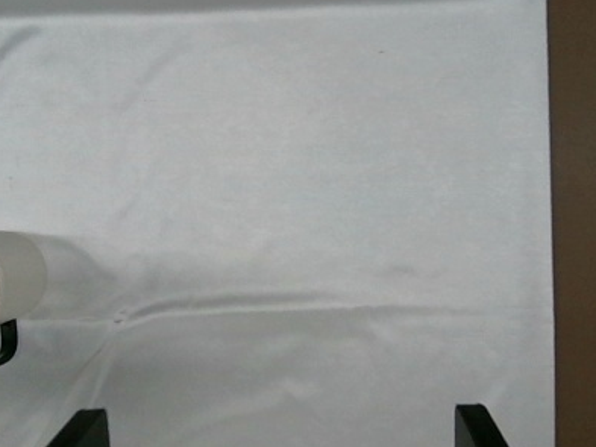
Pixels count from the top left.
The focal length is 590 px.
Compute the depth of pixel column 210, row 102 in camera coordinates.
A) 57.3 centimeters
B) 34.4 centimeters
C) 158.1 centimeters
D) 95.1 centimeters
A) 57.3 centimeters
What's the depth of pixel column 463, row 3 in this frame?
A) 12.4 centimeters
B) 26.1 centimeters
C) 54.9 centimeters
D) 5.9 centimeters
C) 54.9 centimeters
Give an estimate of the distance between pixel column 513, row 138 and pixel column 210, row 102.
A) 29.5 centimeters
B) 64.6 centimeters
A) 29.5 centimeters
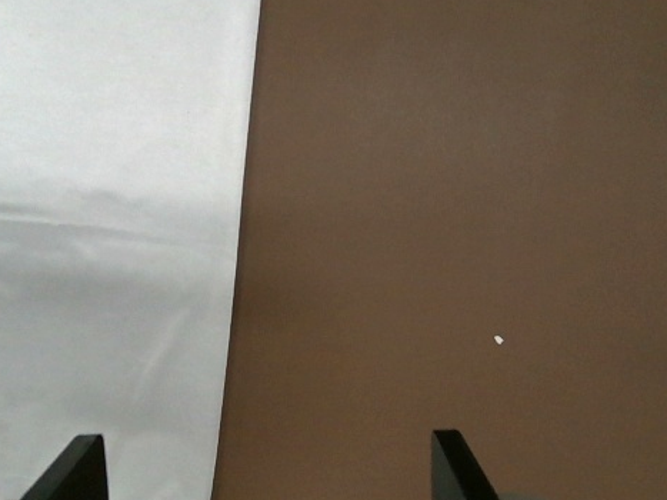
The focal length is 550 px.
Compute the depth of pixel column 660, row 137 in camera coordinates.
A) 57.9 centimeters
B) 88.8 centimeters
A) 57.9 centimeters
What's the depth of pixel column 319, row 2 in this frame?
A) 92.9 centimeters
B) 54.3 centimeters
B) 54.3 centimeters
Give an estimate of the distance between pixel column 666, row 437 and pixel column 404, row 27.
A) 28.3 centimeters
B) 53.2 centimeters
B) 53.2 centimeters
